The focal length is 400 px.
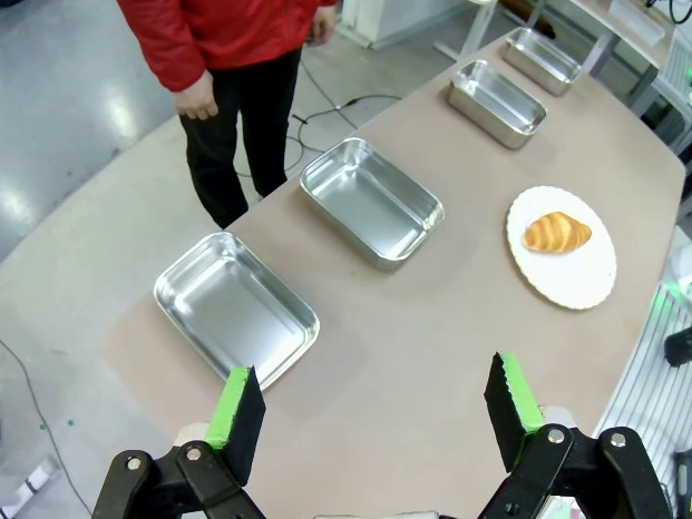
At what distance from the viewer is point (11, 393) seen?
1.14 meters

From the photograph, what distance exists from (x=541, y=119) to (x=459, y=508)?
0.68m

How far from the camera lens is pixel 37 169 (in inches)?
61.65

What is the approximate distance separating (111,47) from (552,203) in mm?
2544

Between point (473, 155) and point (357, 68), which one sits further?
point (357, 68)

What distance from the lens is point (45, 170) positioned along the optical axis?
1.57m

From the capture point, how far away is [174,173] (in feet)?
5.36

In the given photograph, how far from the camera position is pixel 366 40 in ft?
6.90

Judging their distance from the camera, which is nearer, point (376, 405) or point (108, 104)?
point (376, 405)

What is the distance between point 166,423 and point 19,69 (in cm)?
285.7

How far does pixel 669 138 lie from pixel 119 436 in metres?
3.15

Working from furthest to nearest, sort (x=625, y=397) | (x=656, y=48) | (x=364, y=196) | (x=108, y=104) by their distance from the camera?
(x=108, y=104)
(x=656, y=48)
(x=625, y=397)
(x=364, y=196)

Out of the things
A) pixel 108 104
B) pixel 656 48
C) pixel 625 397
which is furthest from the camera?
pixel 108 104

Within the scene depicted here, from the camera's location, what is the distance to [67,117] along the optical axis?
67.32 inches

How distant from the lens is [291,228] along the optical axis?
0.56m

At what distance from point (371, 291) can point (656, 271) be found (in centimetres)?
58.0

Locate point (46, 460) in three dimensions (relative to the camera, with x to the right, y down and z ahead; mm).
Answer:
(-1076, 718, 1029)

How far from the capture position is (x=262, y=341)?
0.49 m

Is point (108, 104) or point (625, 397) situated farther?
point (108, 104)

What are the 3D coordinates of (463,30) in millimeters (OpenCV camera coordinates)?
(786, -1540, 2341)

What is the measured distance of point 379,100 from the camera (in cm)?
193.6

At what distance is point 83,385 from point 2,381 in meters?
0.43

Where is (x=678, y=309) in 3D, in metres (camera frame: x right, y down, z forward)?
(0.830, 0.121, 0.760)
